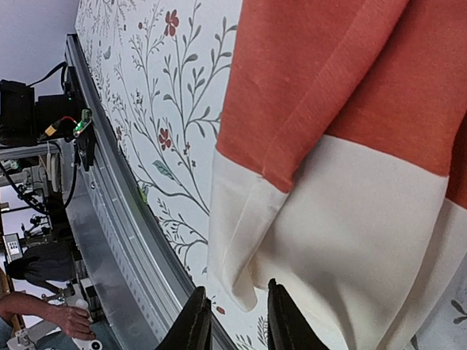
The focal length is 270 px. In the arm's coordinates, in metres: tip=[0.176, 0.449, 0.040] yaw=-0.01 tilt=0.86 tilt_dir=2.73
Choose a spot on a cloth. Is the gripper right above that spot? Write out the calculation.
Cloth: at (349, 195)
Going straight down, the gripper lands at: (278, 272)
Offset right in the picture ≈ 0.031 m
Offset up in the picture ≈ 0.041 m
Picture right, in the arm's axes = (cos(yaw), sin(yaw)) = (cos(-0.01), sin(-0.01)) = (1.000, -0.010)
Picture up, in the arm's axes = (-sin(yaw), cos(yaw)) = (0.010, 1.000)
Move = offset right × picture right + offset up × picture up = 0.031 × (1.000, -0.010) + 0.041 × (0.010, 1.000) = (0.031, 0.041) m
Target = tip + move = (0.176, 0.449) + (0.031, 0.041) = (0.207, 0.490) m
Distance to move = √(0.031² + 0.041²) = 0.051 m
Lined up (within 0.02 m)? 0.051 ≥ 0.02, so no
